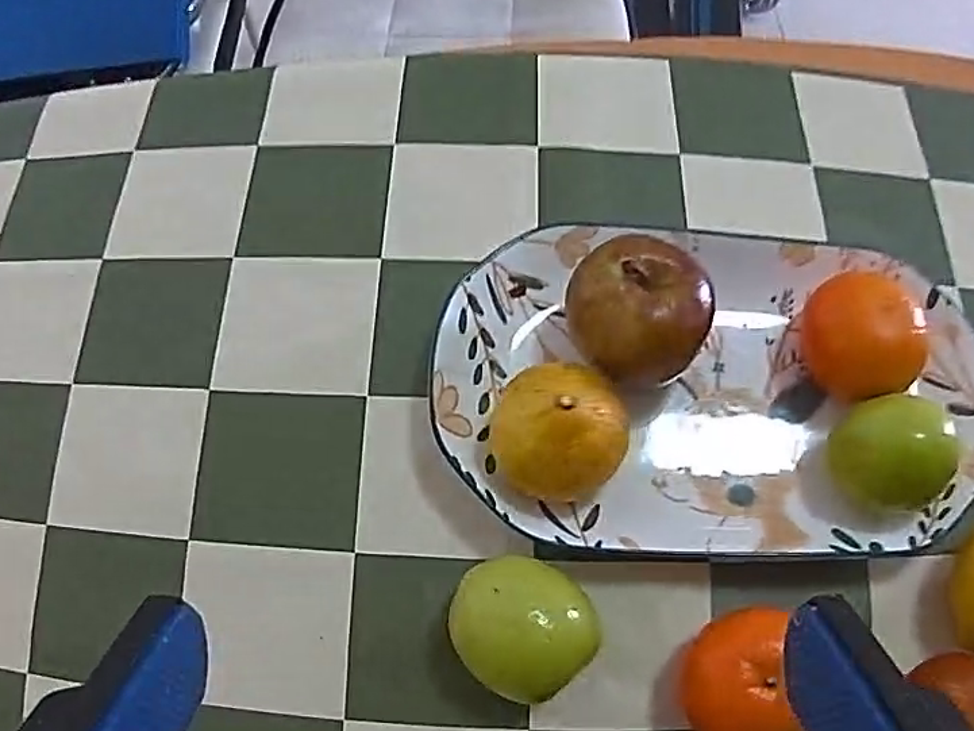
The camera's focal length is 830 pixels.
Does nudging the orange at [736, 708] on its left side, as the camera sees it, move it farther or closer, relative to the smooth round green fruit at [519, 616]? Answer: Farther
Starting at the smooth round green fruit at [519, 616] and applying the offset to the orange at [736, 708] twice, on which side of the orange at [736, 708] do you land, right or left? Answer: Right
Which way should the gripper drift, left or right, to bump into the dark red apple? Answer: Right
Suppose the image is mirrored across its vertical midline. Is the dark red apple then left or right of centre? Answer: Left
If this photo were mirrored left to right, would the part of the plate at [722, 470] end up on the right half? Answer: No
